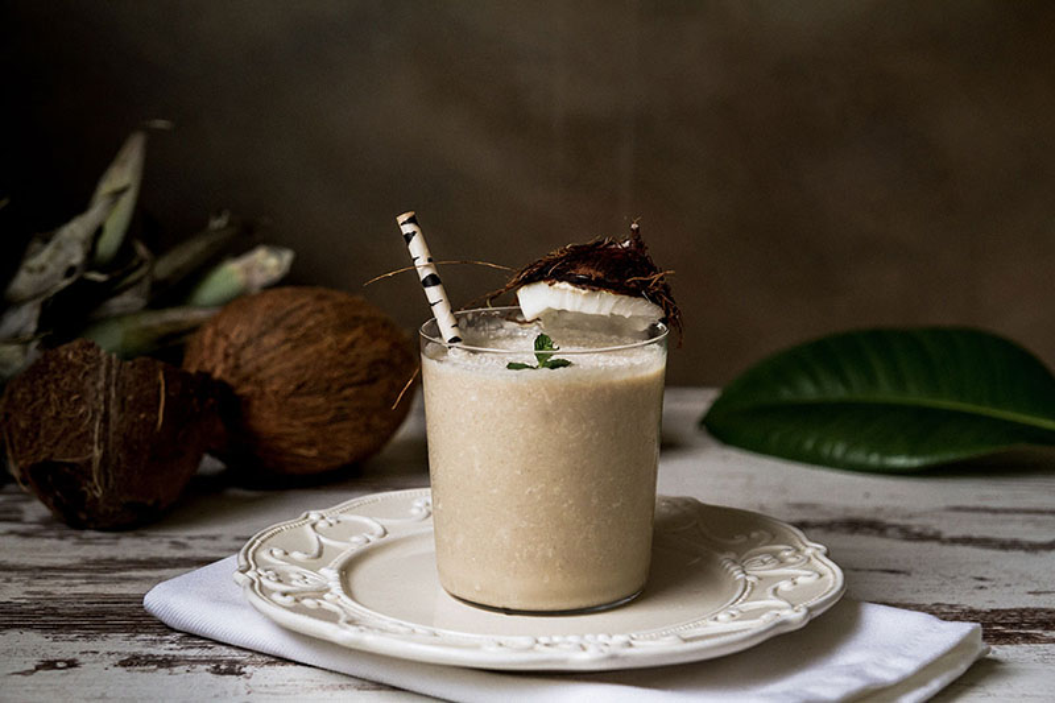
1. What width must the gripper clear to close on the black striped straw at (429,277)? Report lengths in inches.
0.3in
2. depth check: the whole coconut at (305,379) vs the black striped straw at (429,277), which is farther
the whole coconut
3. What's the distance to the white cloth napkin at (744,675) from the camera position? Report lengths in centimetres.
59.2cm
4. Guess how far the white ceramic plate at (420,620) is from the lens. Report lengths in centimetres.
62.3cm
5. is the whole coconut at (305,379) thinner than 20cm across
yes
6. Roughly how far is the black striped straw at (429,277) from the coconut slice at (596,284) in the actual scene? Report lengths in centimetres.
6.5cm
